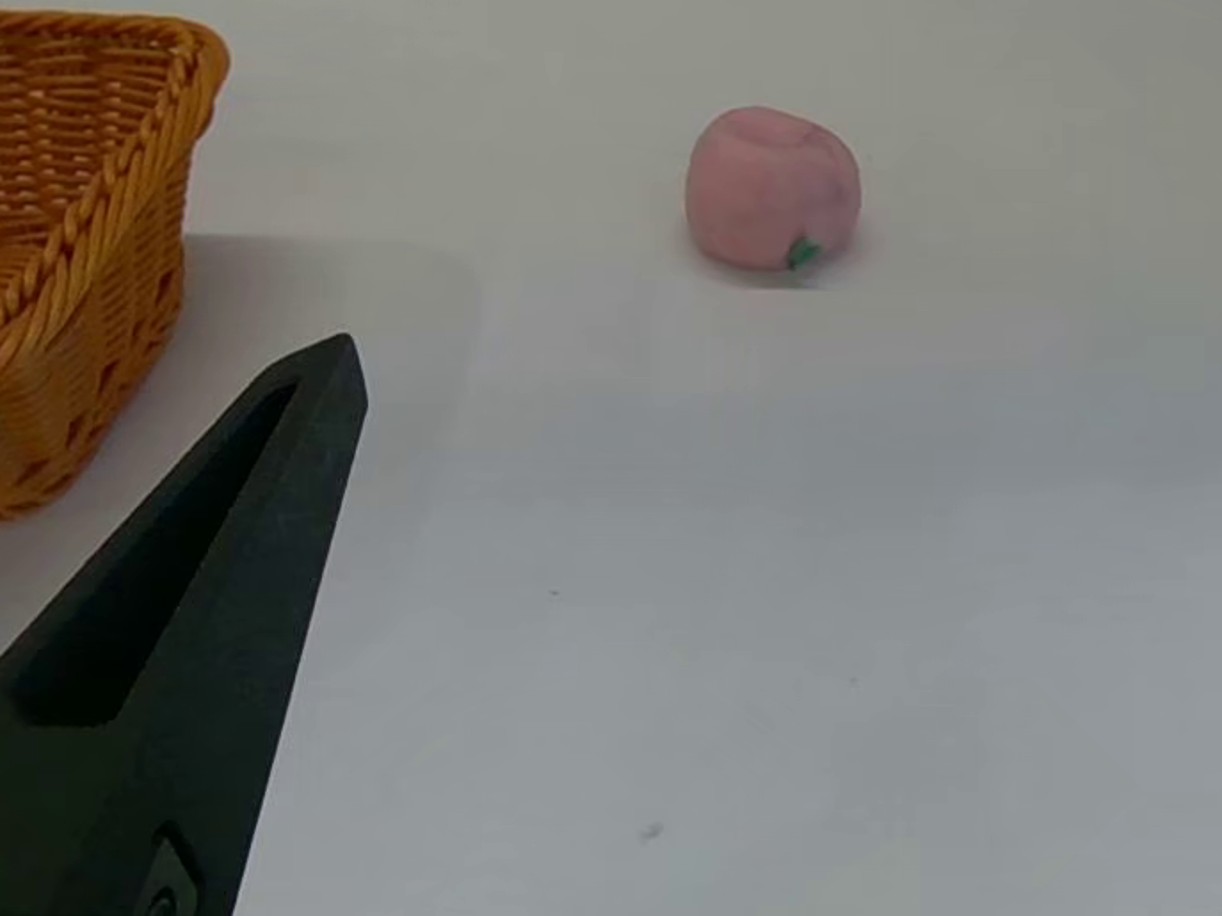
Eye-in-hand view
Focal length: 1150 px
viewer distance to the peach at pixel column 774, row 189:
39 centimeters.
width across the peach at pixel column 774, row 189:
6 centimeters.
